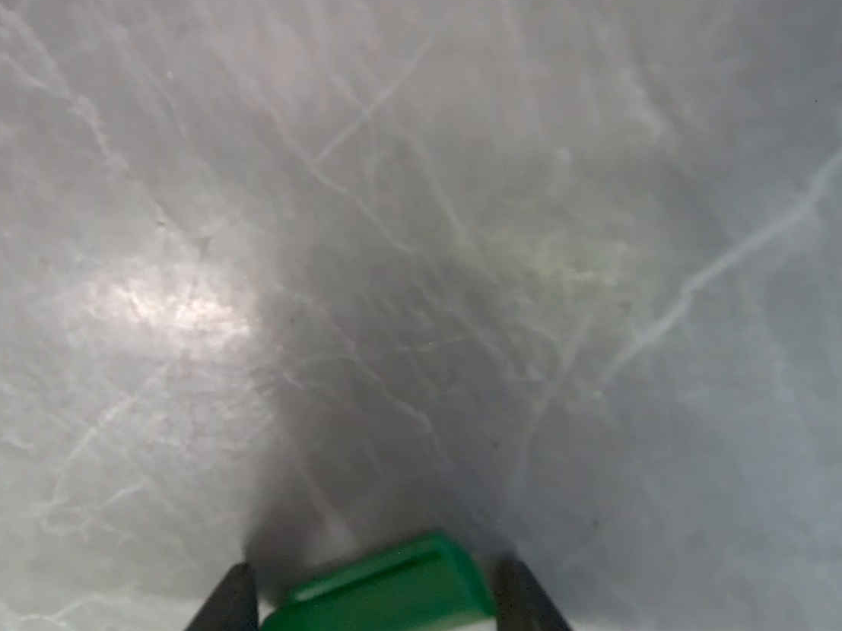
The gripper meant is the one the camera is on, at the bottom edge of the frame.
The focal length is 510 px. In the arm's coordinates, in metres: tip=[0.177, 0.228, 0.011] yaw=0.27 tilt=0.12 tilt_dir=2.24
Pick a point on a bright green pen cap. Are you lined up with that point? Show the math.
Bright green pen cap: at (374, 606)
Going straight down, the gripper lands at: (379, 591)
Error right in the picture ~ -0.001 m
Error up in the picture ~ 0.000 m
Picture right, in the arm's axes = (cos(yaw), sin(yaw)) = (cos(0.27), sin(0.27)) = (0.964, 0.267)
Picture up, in the arm's axes = (-sin(yaw), cos(yaw)) = (-0.267, 0.964)
Move = error right * picture right + error up * picture up = -0.001 * (0.964, 0.267) + 0.000 * (-0.267, 0.964) = (-0.001, 0.000) m
Goal = tip + move = (0.177, 0.228) + (-0.001, 0.000) = (0.176, 0.228) m
Distance to move = sqrt((-0.001)**2 + 0.000**2) = 0.001 m
Lined up (within 0.02 m)? 0.001 < 0.02, so yes
